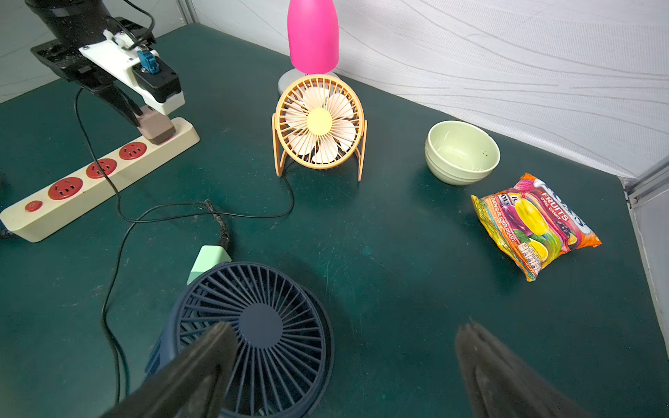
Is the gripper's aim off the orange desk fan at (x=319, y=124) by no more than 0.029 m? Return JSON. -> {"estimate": false}
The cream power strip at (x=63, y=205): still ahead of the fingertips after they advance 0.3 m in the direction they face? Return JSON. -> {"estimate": false}
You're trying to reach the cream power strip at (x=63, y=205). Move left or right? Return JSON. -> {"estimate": "left"}
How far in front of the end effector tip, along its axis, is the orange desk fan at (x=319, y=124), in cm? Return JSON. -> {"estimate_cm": 30.8}
